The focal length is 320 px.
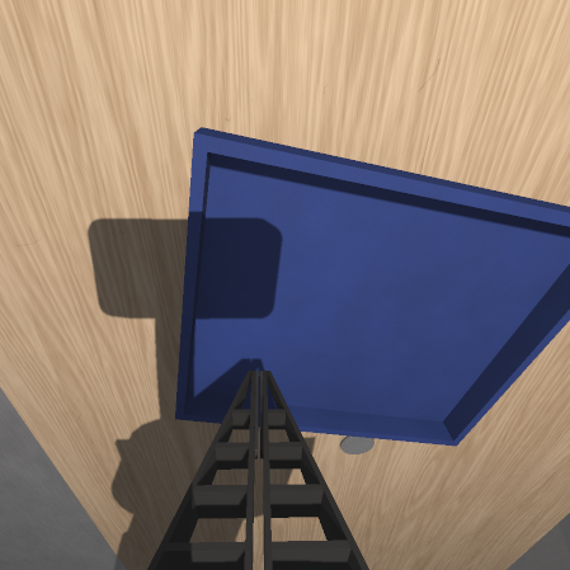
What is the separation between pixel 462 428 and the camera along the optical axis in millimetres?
194

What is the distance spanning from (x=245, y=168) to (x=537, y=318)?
0.156 m

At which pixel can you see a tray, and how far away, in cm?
(371, 290), 15.2 cm

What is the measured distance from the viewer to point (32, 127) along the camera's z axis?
0.358 ft

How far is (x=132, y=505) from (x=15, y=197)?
254 mm

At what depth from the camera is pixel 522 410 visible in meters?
0.215

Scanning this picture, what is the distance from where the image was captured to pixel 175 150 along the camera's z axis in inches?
4.61

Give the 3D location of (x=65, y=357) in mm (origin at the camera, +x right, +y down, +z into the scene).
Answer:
(-118, 39, 164)

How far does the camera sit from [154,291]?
147 mm

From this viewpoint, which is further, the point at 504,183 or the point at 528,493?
the point at 528,493

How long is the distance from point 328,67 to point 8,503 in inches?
14.40

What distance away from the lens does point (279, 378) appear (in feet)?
0.588

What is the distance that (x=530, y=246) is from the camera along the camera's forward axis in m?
0.147

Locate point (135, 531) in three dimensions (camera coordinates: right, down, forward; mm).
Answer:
(-137, 224, 275)

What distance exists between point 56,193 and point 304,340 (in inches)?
4.96

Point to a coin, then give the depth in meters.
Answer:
[357, 444], 0.220 meters

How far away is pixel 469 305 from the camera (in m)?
0.161
